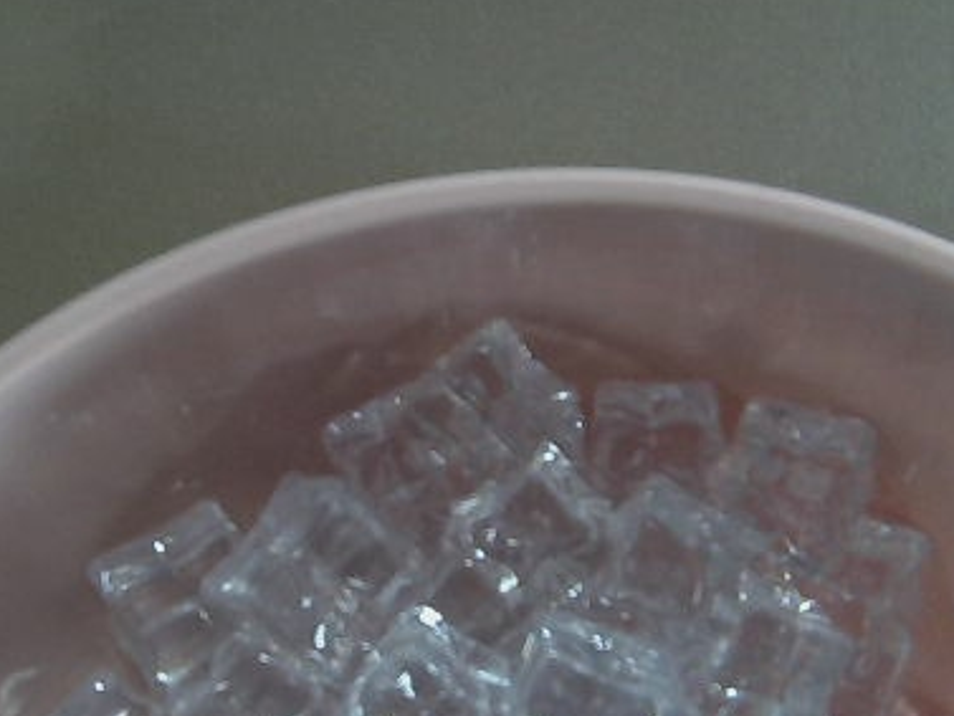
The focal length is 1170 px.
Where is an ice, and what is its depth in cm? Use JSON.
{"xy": [654, 428], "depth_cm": 17.7}
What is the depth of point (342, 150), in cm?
21.2
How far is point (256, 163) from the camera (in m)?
0.212
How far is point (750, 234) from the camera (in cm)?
12.2
